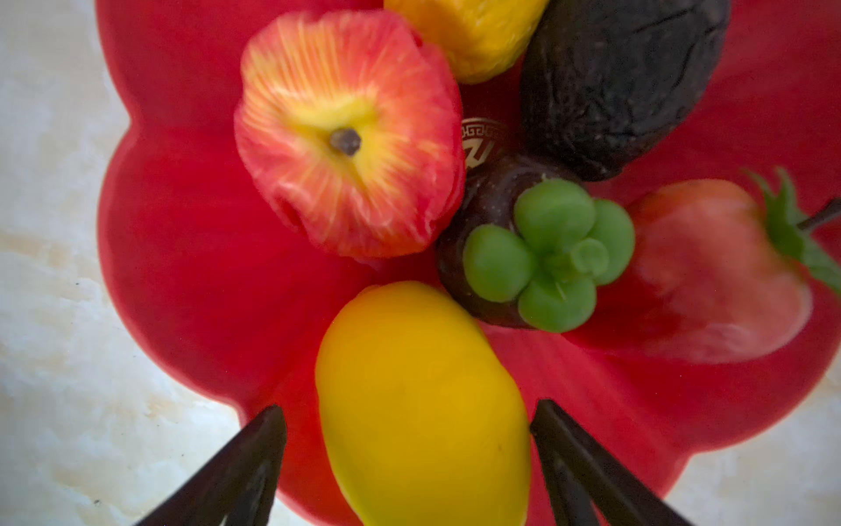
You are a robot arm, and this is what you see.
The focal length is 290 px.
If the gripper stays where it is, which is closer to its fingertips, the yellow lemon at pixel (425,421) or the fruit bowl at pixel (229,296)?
the yellow lemon

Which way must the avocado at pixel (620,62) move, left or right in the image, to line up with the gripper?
left

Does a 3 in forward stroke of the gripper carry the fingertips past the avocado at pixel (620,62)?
yes

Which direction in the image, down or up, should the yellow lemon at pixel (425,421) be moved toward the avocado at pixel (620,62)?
up

